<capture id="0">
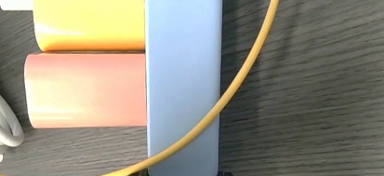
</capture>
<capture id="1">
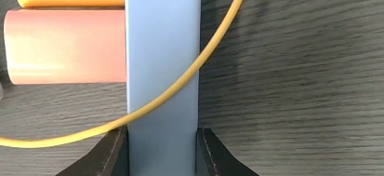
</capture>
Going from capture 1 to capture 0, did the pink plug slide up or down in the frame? Down
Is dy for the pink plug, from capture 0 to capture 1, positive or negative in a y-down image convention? Negative
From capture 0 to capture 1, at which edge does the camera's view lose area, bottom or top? Top
